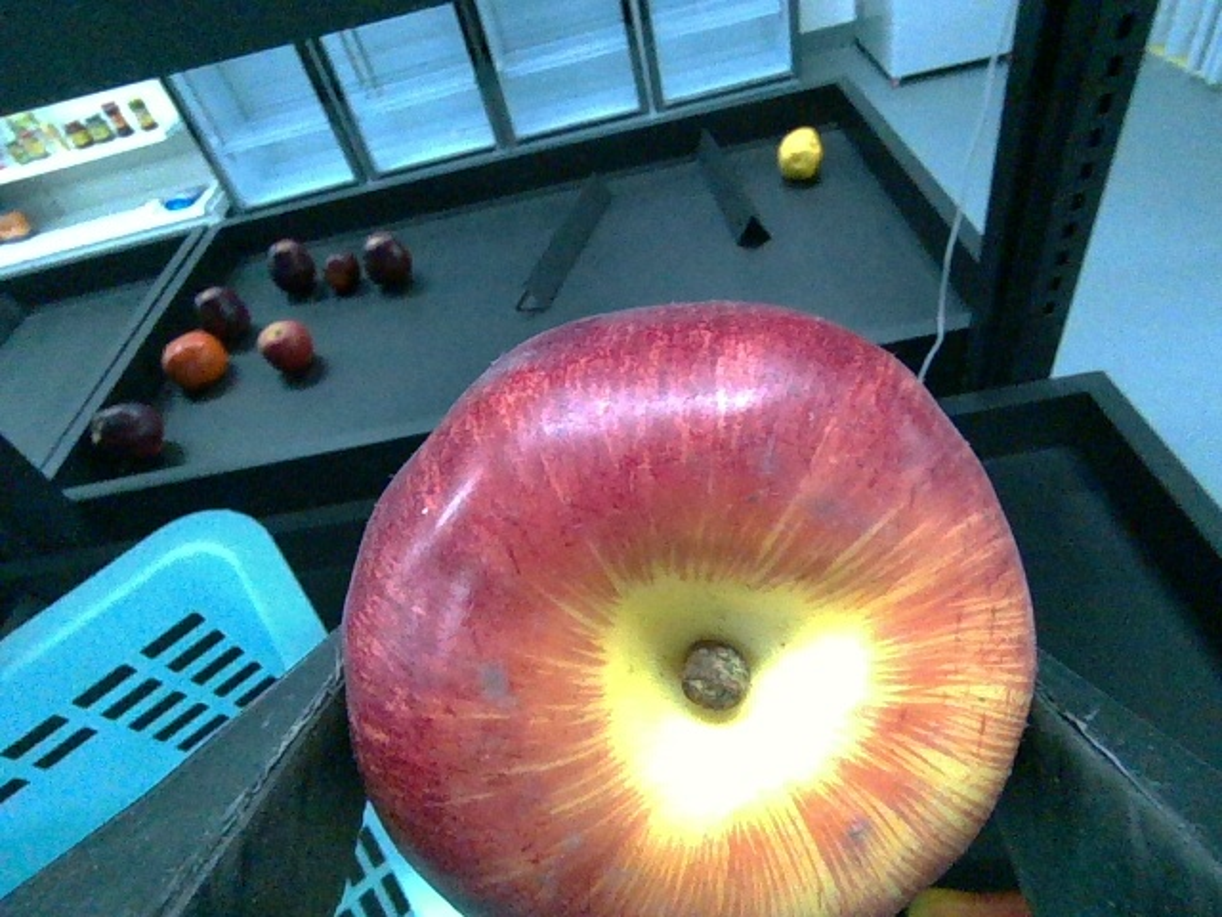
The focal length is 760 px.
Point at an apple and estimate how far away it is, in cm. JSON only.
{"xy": [697, 612], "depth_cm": 7.0}
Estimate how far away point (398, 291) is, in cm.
124.5
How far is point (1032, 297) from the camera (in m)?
0.672
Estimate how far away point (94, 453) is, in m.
1.008
